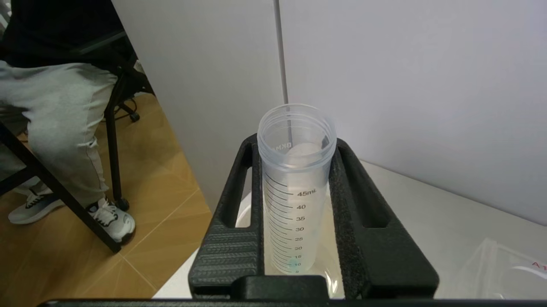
From where the picture was taken, the point at column 85, row 80 is about 39.9 in away.
The point at column 184, row 98 appears at a camera distance of 24.6 in.
The camera's distance to the point at column 500, row 28 comes out to 7.3 in.
